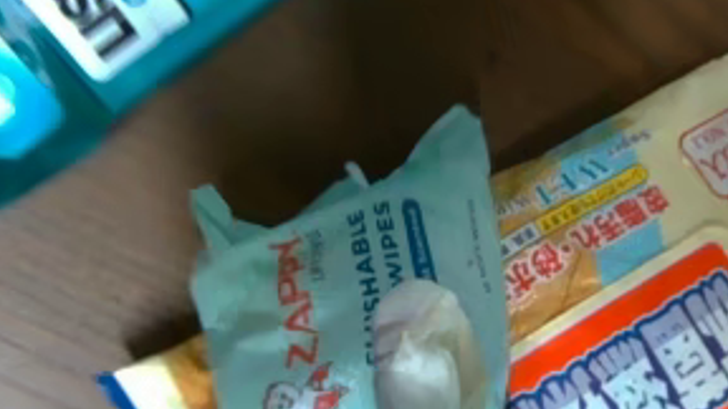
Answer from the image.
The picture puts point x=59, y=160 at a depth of 17.5 cm.
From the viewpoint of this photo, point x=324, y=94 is 22.0 cm away.
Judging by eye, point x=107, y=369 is 20.7 cm from the camera.
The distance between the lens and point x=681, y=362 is 19.5 cm.
